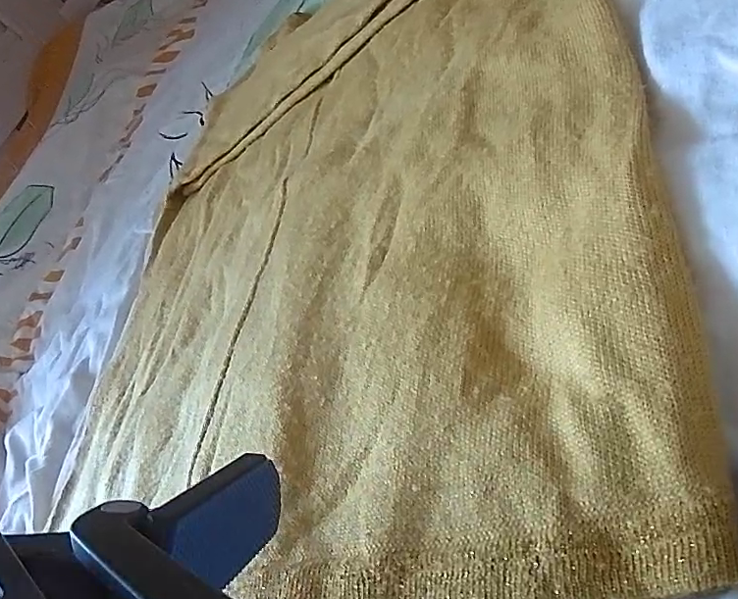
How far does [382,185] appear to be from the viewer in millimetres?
258

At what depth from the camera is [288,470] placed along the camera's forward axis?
0.199 meters

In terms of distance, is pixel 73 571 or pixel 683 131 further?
pixel 683 131

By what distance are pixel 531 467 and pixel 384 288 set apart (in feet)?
0.285

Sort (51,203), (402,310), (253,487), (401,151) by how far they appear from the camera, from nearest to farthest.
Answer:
(253,487) → (402,310) → (401,151) → (51,203)

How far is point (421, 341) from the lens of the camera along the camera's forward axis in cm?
18.6

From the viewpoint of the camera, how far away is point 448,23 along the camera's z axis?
300 mm

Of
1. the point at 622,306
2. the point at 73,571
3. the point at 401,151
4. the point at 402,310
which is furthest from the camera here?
the point at 401,151

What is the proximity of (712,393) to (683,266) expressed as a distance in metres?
0.028

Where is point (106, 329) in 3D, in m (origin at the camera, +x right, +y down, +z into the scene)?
(-0.192, 0.022, 0.507)

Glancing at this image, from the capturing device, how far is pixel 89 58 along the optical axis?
49.95 inches

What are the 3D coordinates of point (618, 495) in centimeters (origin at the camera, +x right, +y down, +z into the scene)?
(4.5, 3.7, 12.5)

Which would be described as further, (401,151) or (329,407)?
(401,151)

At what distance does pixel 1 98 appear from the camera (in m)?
1.300

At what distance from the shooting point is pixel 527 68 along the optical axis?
0.739ft

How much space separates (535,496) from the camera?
0.138 meters

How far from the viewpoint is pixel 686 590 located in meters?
0.109

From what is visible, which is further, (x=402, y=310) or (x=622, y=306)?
(x=402, y=310)

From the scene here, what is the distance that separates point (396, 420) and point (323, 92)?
0.862 ft

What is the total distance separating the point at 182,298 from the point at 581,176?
276mm

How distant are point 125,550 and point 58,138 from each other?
1.059 meters

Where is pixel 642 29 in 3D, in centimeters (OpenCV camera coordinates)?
(7.6, -7.8, 18.9)
